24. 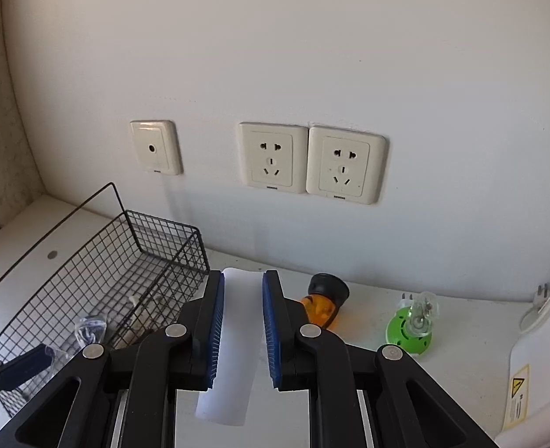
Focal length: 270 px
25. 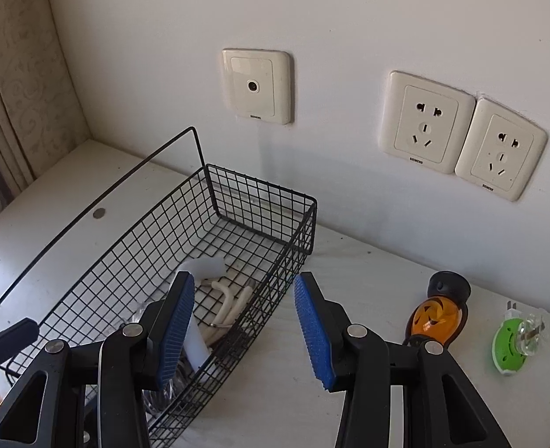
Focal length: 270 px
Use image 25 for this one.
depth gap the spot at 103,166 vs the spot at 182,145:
0.062 metres
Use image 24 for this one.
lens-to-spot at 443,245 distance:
0.310 metres
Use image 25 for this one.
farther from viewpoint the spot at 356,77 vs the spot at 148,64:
The spot at 148,64
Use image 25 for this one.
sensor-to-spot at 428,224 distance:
0.285 metres
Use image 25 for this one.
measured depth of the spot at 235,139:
0.347 metres
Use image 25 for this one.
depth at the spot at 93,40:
0.319 metres
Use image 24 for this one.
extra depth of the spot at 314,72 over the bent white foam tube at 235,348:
0.128 metres
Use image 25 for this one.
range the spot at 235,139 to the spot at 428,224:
0.269 metres
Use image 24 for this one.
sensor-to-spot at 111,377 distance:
0.058 metres
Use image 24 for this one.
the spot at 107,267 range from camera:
0.398 metres
